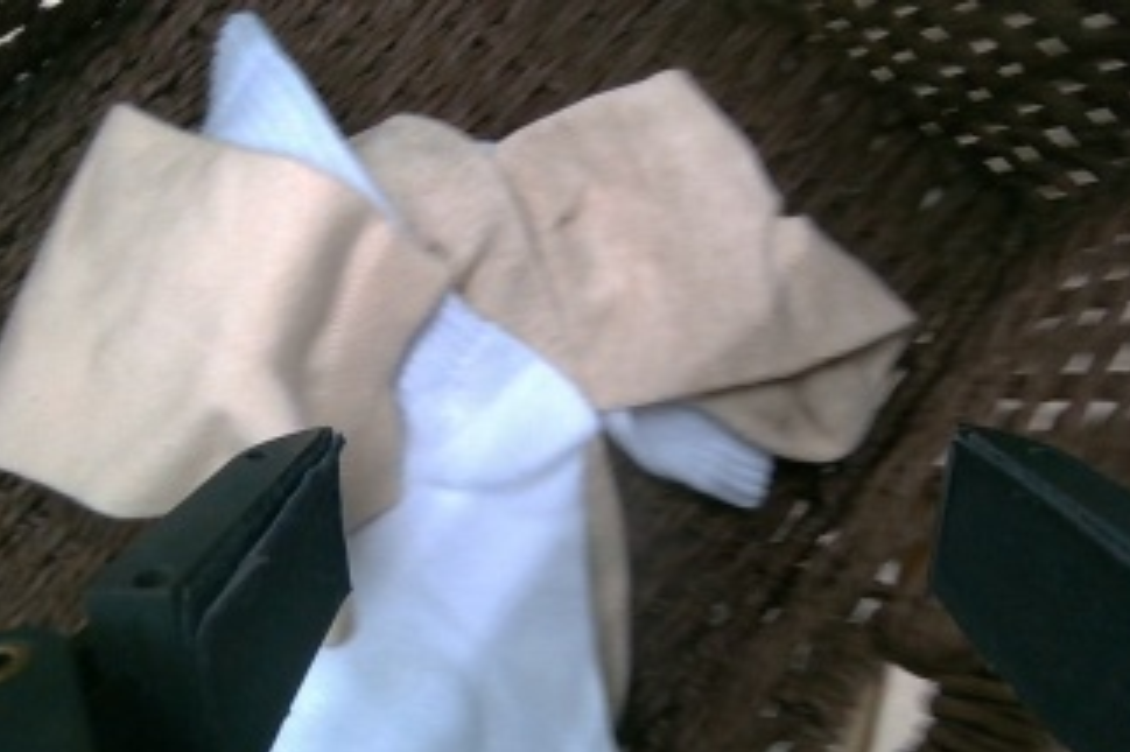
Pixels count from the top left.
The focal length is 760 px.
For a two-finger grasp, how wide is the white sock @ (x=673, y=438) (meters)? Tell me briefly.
A gripper closing on the white sock @ (x=673, y=438) needs an opening of about 0.019 m.
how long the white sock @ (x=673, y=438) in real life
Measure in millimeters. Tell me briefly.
Taking its longest dimension, the white sock @ (x=673, y=438) measures about 47 mm.
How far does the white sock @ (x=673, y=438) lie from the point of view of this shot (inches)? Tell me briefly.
Looking through the camera, the white sock @ (x=673, y=438) is about 8.0 in away.
